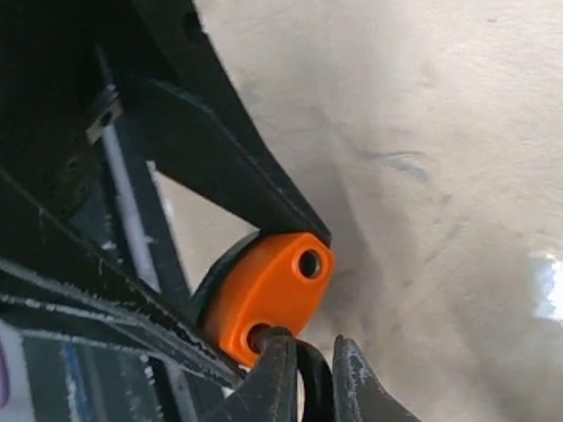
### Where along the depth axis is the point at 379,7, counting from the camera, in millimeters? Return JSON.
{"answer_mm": 236}

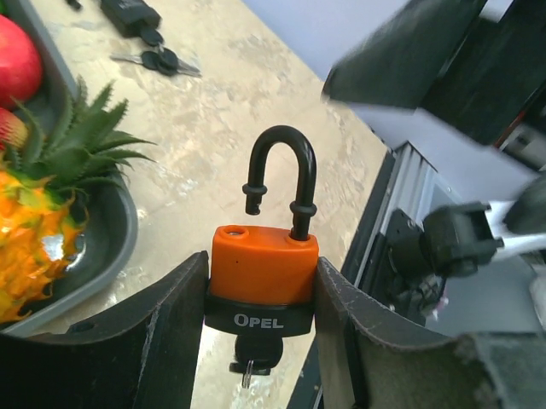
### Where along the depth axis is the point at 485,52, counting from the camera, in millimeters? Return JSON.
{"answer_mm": 146}

